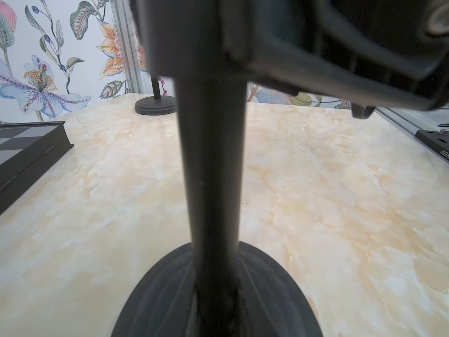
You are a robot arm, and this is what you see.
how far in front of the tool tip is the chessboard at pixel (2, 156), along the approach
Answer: The approach-axis offset between the TCP and the chessboard at pixel (2, 156) is 122 millimeters.
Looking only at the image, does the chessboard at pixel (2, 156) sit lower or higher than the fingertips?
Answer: In the image, the chessboard at pixel (2, 156) appears higher than the fingertips.
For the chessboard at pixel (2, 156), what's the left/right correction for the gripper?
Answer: To line the gripper up with the chessboard at pixel (2, 156), it needs to move 231 millimeters left.
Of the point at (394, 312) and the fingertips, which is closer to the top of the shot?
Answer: The fingertips are closer to the top edge than the point at (394, 312).
